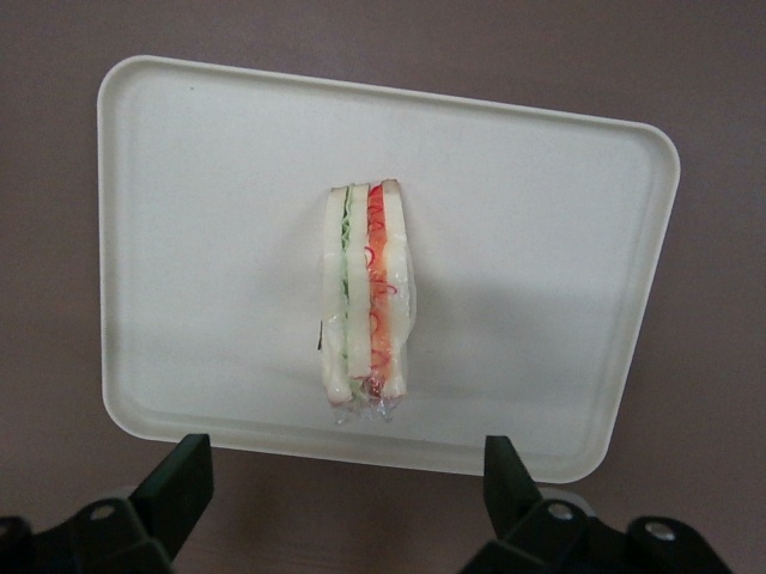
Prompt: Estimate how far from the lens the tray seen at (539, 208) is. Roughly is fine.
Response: 32 centimetres or so.

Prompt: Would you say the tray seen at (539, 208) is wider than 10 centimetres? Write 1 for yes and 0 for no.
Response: 1

